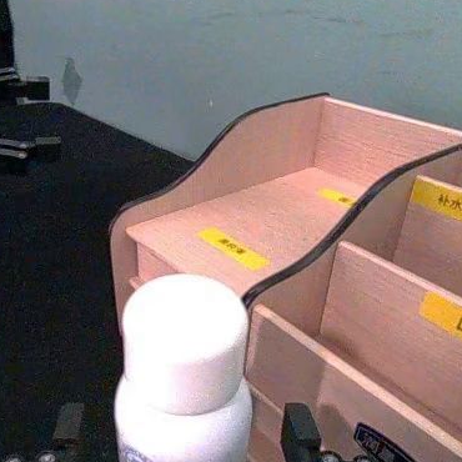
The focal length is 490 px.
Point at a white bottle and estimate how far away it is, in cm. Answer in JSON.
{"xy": [182, 398], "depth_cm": 13.2}
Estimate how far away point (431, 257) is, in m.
0.27
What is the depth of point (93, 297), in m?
0.38
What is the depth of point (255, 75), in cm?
50.1
